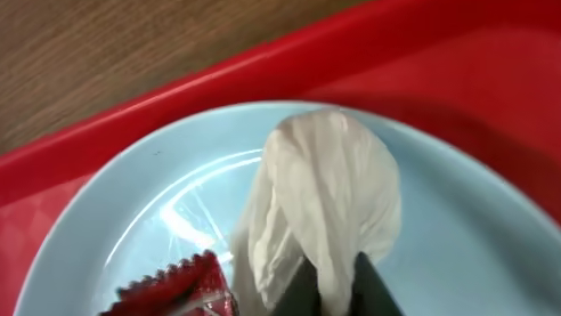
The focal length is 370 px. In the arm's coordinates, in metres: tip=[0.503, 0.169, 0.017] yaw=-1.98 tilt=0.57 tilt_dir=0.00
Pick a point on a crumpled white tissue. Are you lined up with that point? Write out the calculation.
Crumpled white tissue: pixel (322, 196)
Going straight down, the gripper lands at: (352, 251)
Offset right in the picture ≈ -0.001 m
Offset up in the picture ≈ 0.019 m
Picture right, in the arm's axes = (cos(yaw), sin(yaw)) = (cos(-1.98), sin(-1.98)) = (-0.398, -0.917)
Picture up, in the arm's axes = (-sin(yaw), cos(yaw)) = (0.917, -0.398)
Move = offset right · picture right + offset up · picture up = -0.001 · (-0.398, -0.917) + 0.019 · (0.917, -0.398) = (0.018, -0.007) m
Target = tip + move = (0.503, 0.169) + (0.018, -0.007) = (0.521, 0.162) m
Distance to move = √(0.018² + (-0.007)²) = 0.019 m
Lined up (within 0.02 m)? 0.019 < 0.02, so yes
